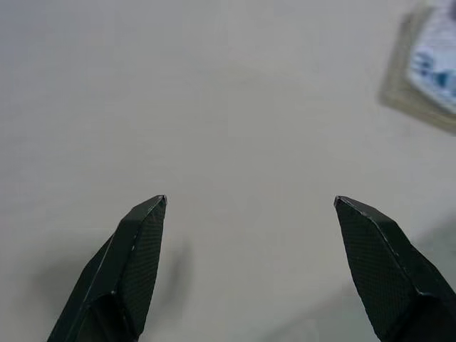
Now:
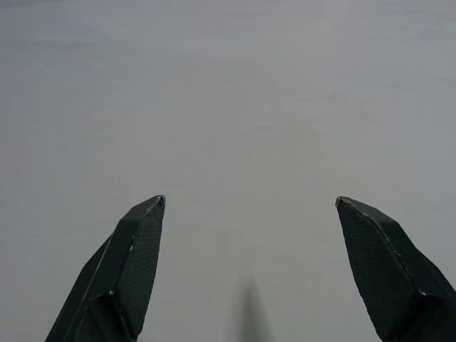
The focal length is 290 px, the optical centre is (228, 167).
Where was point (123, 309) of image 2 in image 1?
on the gripper
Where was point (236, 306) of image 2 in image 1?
hidden
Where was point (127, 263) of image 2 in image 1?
on the gripper
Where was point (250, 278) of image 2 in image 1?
hidden
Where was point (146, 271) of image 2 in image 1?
on the gripper
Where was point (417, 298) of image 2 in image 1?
on the gripper
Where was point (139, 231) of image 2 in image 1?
on the gripper
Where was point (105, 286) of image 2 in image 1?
on the gripper
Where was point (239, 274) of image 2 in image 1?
hidden
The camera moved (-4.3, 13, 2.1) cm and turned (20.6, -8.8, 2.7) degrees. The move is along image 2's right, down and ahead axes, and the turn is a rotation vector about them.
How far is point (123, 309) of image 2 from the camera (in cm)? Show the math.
Match in image 1: it moves with the camera, so can't triangulate
Depth ≈ 6.8 cm
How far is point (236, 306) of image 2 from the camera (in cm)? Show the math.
Match in image 1: hidden, so can't triangulate
Depth ≈ 16.3 cm
